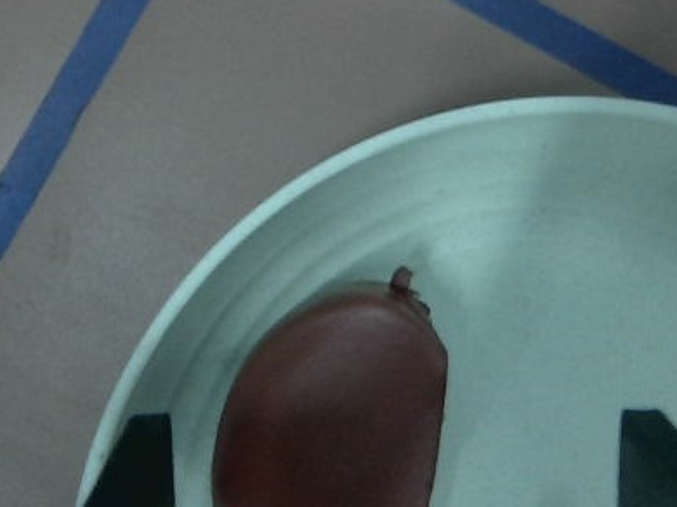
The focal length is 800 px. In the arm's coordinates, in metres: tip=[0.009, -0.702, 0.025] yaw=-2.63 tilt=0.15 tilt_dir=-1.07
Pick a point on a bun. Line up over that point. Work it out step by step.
Bun: pixel (328, 431)
Spot straight below the gripper: (391, 436)
Gap right in the image ≈ -0.014 m
Gap up in the image ≈ 0.006 m
Image right, in the arm's axes = (cos(yaw), sin(yaw)) = (cos(-2.63), sin(-2.63)) = (-0.872, -0.490)
Image up, in the arm's axes = (-sin(yaw), cos(yaw)) = (0.490, -0.872)
Move = gap right × image right + gap up × image up = -0.014 × (-0.872, -0.490) + 0.006 × (0.490, -0.872) = (0.015, 0.002) m
Goal = tip + move = (0.009, -0.702) + (0.015, 0.002) = (0.024, -0.700) m
Distance to move = √(0.015² + 0.002²) = 0.015 m
Lined up before moving (within 0.02 m)? 0.015 < 0.02, so yes
